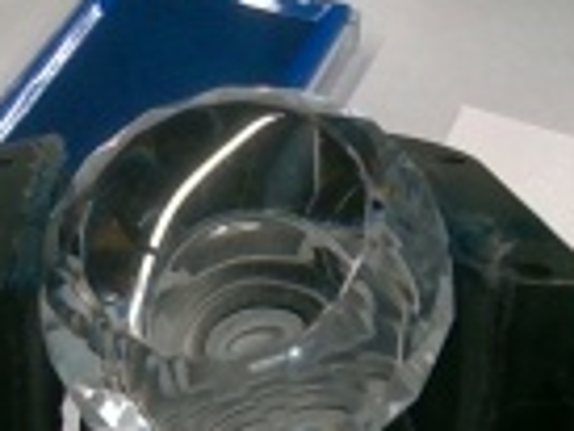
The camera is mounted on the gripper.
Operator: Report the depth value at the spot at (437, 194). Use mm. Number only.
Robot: 101
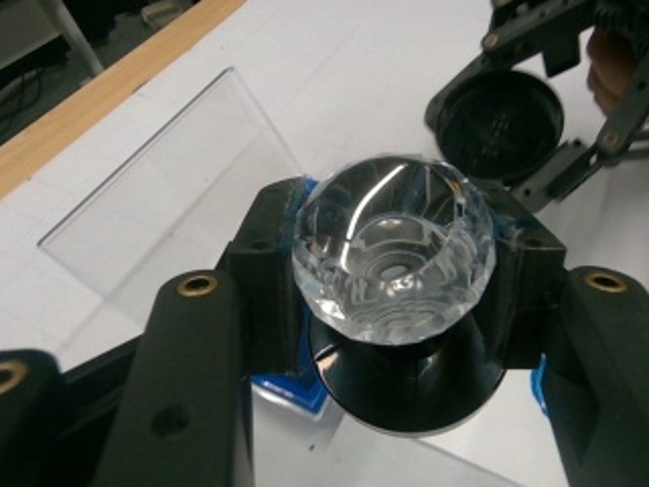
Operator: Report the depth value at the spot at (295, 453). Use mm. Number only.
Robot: 209
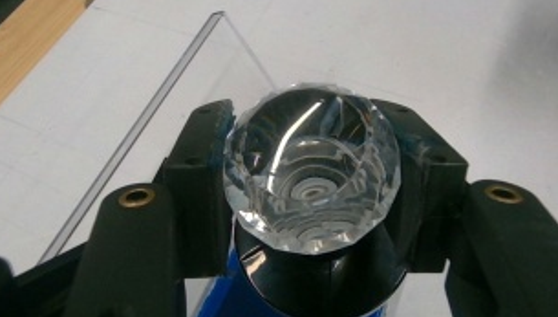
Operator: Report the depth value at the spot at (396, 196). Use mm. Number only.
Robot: 97
